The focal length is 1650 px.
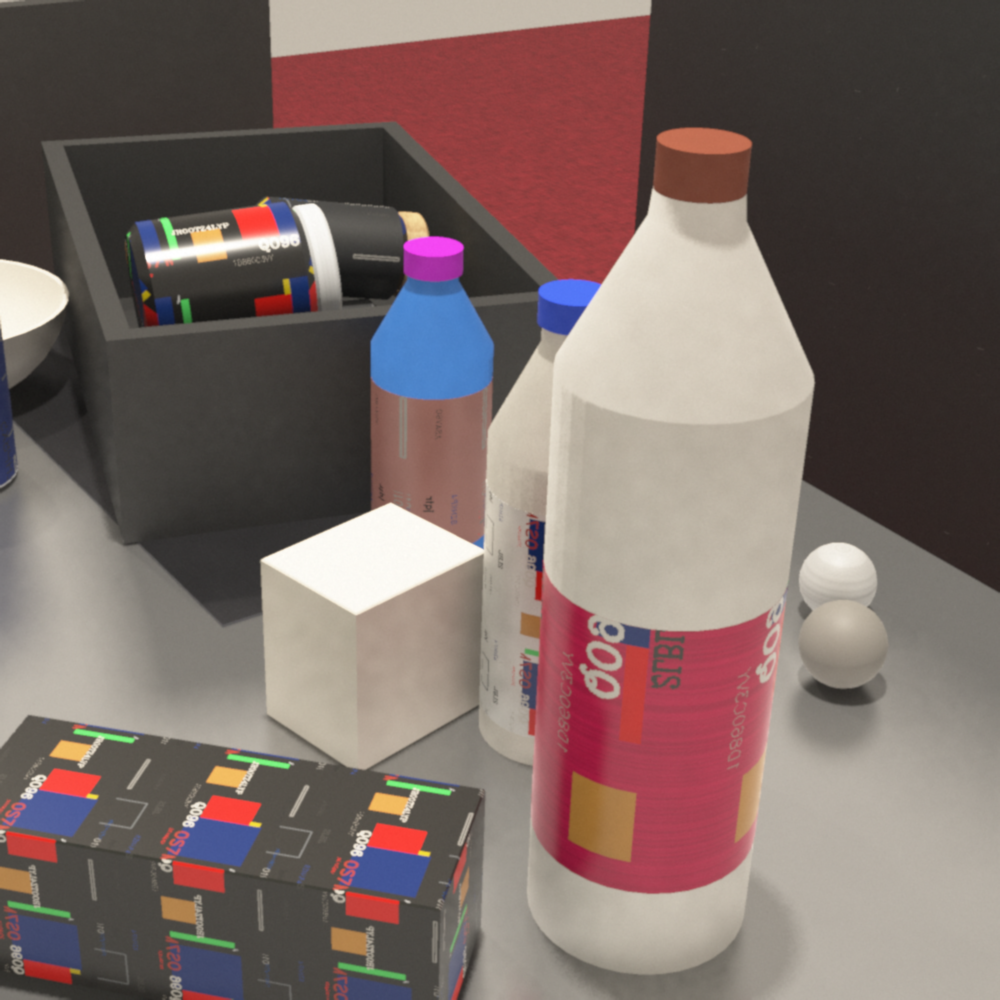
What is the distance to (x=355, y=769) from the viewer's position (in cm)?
62.4

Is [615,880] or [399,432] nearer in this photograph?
[615,880]

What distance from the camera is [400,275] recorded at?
3.533 feet

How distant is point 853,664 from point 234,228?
0.439 m

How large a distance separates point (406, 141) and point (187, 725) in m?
0.572

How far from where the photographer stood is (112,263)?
120.7cm

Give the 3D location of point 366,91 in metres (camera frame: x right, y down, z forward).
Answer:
(-0.444, -1.360, 5.478)

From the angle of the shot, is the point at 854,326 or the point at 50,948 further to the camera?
the point at 854,326

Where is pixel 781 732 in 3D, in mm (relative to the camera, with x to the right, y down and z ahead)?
(132, 109, 771)

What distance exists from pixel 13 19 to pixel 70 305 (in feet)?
1.277

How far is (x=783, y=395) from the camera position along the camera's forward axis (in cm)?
53.1

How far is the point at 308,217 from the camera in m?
0.978

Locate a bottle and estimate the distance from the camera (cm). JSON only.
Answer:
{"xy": [665, 577], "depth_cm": 54.7}

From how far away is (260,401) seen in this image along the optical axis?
2.927 ft

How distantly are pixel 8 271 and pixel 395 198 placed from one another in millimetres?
283

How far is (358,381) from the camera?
0.906 metres

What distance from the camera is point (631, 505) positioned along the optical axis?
1.766ft

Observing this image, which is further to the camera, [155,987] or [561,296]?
[561,296]
